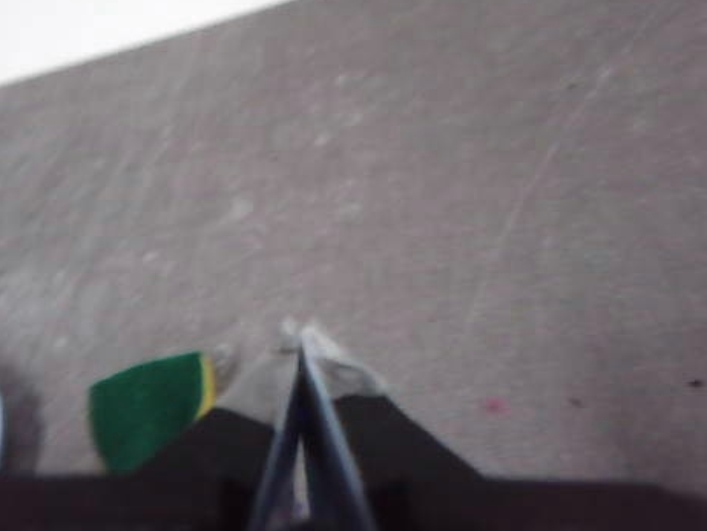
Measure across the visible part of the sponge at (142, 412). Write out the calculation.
Physical size ≈ 6.7 cm
Edge pixels: (92, 435), (214, 380)
Size in the image = √((214 − 92)² + (435 − 380)²) = 134 px
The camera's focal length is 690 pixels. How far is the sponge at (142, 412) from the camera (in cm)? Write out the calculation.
Depth = focal length × physical size / size in the image = 690 × 6.7 / 134 = 34.5 cm
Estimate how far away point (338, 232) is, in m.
0.458
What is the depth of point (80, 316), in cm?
48.1
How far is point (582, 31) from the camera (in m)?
0.532
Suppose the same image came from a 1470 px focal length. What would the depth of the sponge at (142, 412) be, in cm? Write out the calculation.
Depth = focal length × physical size / size in the image = 1470 × 6.7 / 134 = 73.5 cm
